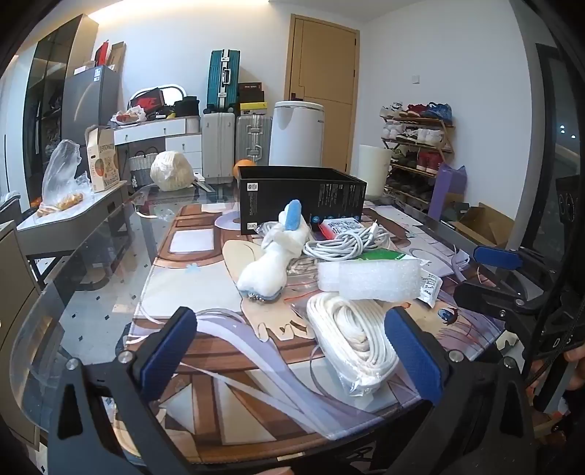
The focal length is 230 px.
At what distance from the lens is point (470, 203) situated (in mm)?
1265

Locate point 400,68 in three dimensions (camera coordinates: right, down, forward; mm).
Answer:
(1099, -1757, 1554)

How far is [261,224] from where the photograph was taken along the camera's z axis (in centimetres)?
28.2

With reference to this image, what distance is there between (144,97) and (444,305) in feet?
8.48

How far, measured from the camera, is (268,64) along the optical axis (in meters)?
1.88

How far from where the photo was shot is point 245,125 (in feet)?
5.83

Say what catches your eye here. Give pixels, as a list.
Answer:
- open black box [304, 196]
- glass table [91, 278]
- plastic bag [62, 175]
- bagged white cord coil [353, 340]
- coiled white cable [347, 243]

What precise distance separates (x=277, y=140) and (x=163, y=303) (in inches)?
18.86

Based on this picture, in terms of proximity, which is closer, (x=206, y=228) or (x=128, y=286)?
(x=128, y=286)

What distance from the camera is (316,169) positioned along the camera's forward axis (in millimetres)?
390

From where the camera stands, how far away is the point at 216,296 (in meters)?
0.18

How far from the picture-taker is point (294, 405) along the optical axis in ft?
0.34

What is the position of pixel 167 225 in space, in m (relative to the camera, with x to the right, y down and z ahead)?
(-0.192, -0.027, 0.310)

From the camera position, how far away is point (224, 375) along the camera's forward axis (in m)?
0.12

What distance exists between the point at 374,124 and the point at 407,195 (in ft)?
3.53

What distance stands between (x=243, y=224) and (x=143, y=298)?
0.15 m

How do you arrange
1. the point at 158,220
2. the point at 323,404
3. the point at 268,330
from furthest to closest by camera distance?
the point at 158,220 → the point at 268,330 → the point at 323,404

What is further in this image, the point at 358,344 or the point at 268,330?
the point at 268,330
